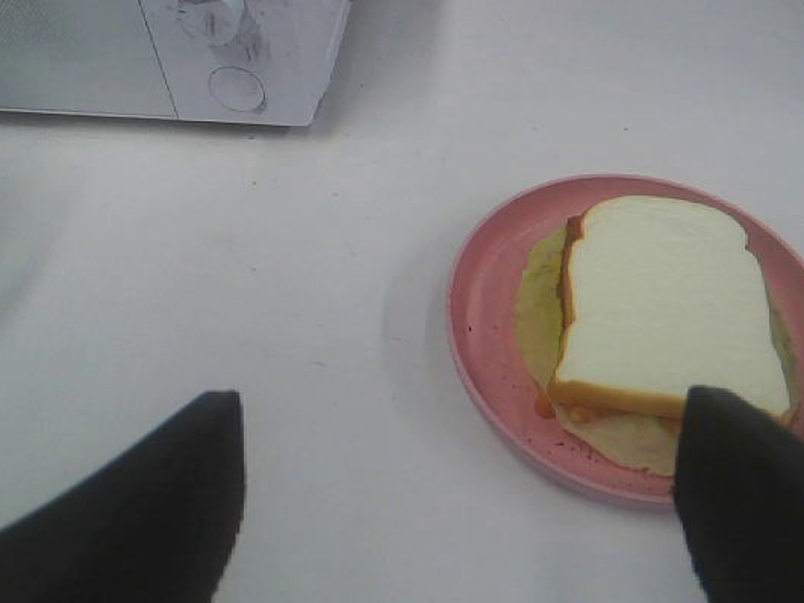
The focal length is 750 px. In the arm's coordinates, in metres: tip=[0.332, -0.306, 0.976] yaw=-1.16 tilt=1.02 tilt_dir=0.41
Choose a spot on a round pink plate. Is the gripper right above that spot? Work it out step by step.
Round pink plate: at (485, 308)
Spot straight below the gripper: below the image
Offset right in the image ≈ 0.023 m
Offset up in the image ≈ 0.185 m
Image right, in the arm's axes = (cos(yaw), sin(yaw)) = (cos(-1.16), sin(-1.16)) = (0.399, -0.917)
Image up, in the arm's axes = (-sin(yaw), cos(yaw)) = (0.917, 0.399)
Move = offset right × image right + offset up × image up = 0.023 × (0.399, -0.917) + 0.185 × (0.917, 0.399) = (0.179, 0.053) m
New position = tip + move = (0.332, -0.306) + (0.179, 0.053) = (0.511, -0.253) m
Distance to move = √(0.179² + 0.053²) = 0.187 m
Lined up (within 0.02 m)? 0.187 ≥ 0.02, so no
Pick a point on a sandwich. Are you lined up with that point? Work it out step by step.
Sandwich: at (662, 308)
Spot straight below the gripper: below the image
Offset right in the image ≈ 0.108 m
Offset up in the image ≈ 0.156 m
Image right, in the arm's axes = (cos(yaw), sin(yaw)) = (cos(-1.16), sin(-1.16)) = (0.399, -0.917)
Image up, in the arm's axes = (-sin(yaw), cos(yaw)) = (0.917, 0.399)
Move = offset right × image right + offset up × image up = 0.108 × (0.399, -0.917) + 0.156 × (0.917, 0.399) = (0.186, -0.037) m
New position = tip + move = (0.332, -0.306) + (0.186, -0.037) = (0.518, -0.343) m
Distance to move = √(0.186² + (-0.037)²) = 0.190 m
Lined up (within 0.02 m)? 0.190 ≥ 0.02, so no
